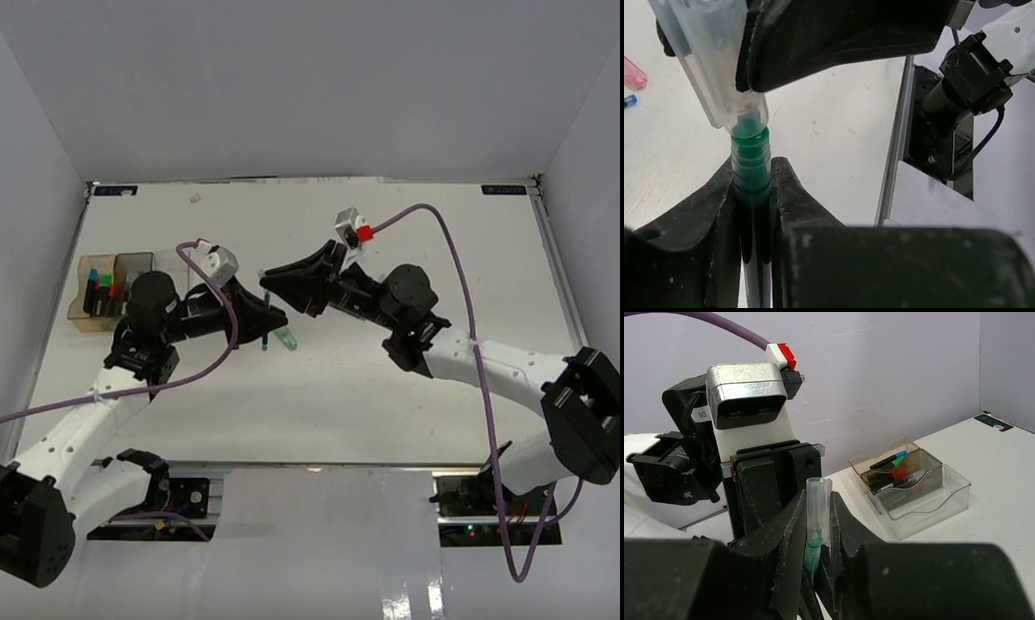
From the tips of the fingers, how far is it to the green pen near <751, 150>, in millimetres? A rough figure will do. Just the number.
56
